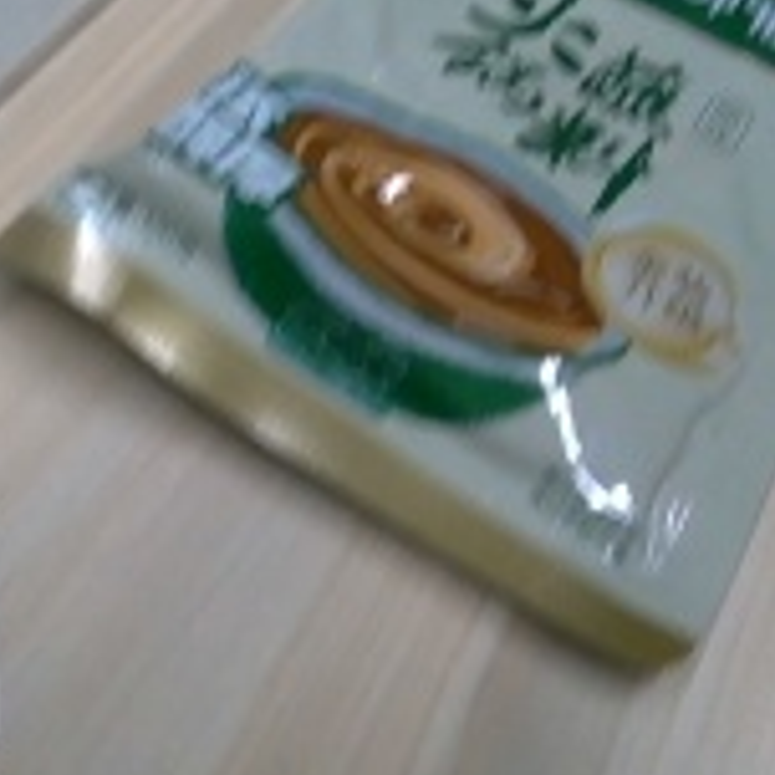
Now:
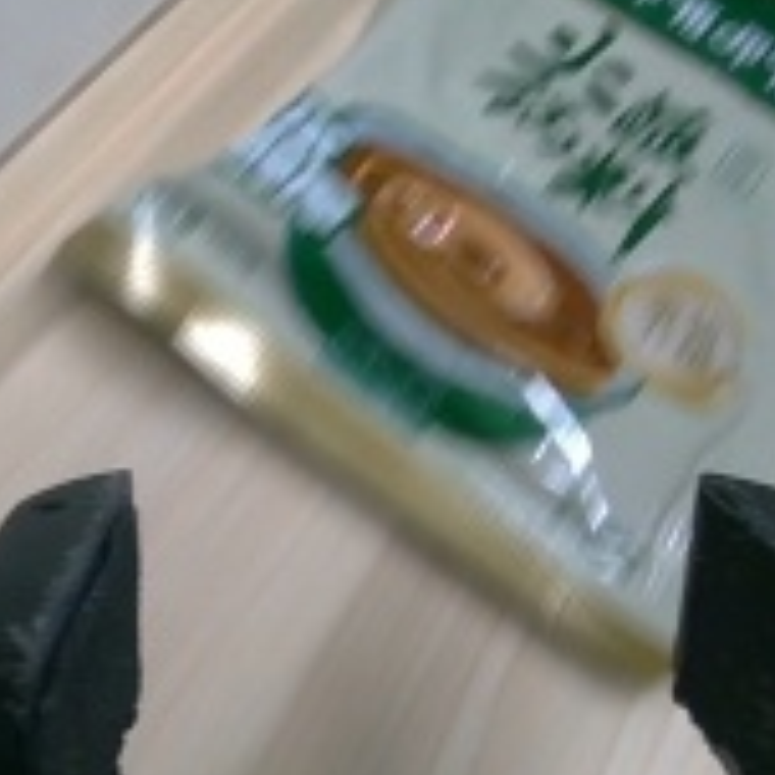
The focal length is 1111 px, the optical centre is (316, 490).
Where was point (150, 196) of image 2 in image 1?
[79, 180]
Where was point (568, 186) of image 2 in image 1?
[535, 145]
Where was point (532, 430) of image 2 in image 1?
[505, 404]
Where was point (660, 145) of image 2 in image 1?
[633, 103]
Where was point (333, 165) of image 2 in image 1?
[271, 136]
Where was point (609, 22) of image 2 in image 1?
out of view
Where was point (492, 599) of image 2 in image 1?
[468, 589]
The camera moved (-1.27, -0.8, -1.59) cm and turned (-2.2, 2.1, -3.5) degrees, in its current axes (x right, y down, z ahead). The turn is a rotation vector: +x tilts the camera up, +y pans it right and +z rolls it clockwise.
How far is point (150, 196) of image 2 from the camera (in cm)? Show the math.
Match in image 1: (79, 180)
Lens distortion: small
Corrected for the turn = (79, 180) rotated by (2.2, -2.1, 3.5) degrees = (54, 115)
Shift in x = 54 - 150 = -96 px
Pixels from centre = 54 - 316 = -262 px
Depth = (focal length * move right - pixels from centre * move ahead) / shift = (1111 * (-1.27) - (-262) * (-1.59)) / (-96) = (-1410.97 - 416.58) / (-96) = -1827.55 / (-96) = 19.0 cm
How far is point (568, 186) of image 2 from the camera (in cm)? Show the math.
Match in image 1: (535, 145)
Lens distortion: small
Corrected for the turn = (535, 145) rotated by (2.2, -2.1, 3.5) degrees = (517, 113)
Shift in y = 113 - 186 = -73 px
Pixels from centre = 113 - 490 = -377 px
Depth = (focal length * move down - pixels from centre * move ahead) / shift = (1111 * (-0.8) - (-377) * (-1.59)) / (-73) = (-888.8 - 599.43) / (-73) = -1488.23 / (-73) = 20.4 cm
